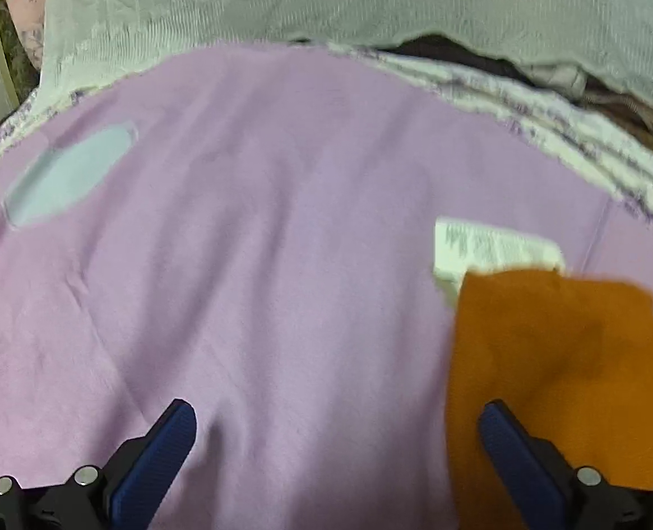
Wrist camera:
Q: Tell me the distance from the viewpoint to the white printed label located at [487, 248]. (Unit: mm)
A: 185 mm
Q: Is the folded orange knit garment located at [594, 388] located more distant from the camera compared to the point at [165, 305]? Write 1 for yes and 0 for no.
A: 0
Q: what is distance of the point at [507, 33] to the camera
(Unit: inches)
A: 15.2 in
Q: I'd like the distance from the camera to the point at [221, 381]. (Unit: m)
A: 0.130 m
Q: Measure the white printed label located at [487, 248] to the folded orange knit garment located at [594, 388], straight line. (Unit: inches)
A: 3.9 in
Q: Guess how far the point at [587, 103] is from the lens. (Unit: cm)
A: 38.7 cm
